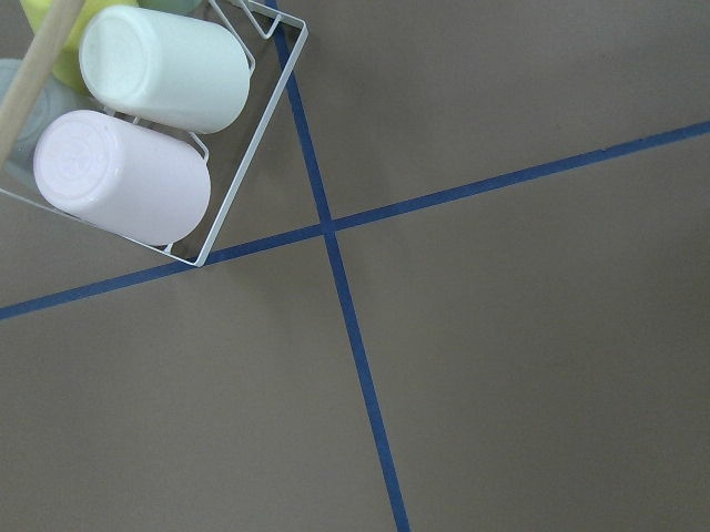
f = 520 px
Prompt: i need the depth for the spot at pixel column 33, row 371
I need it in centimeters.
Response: ~43.3 centimeters

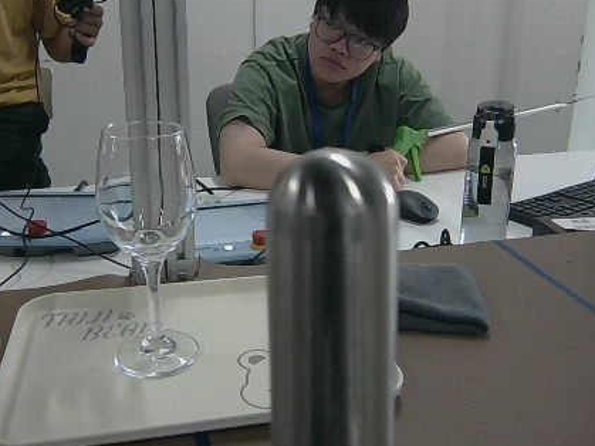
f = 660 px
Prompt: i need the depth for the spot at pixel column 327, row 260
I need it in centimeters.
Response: ~9.3 centimeters

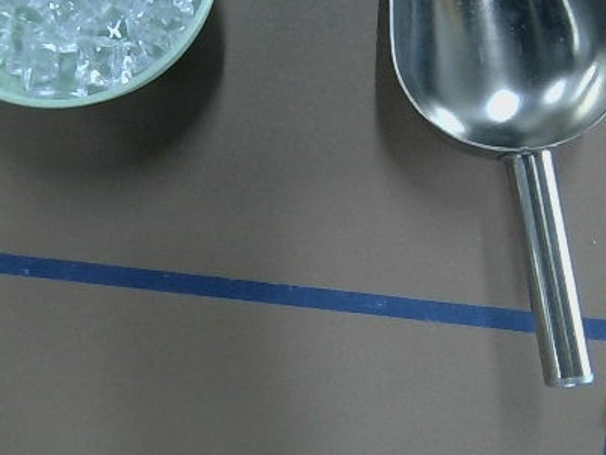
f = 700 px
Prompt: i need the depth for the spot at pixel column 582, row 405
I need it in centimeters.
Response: ~32.9 centimeters

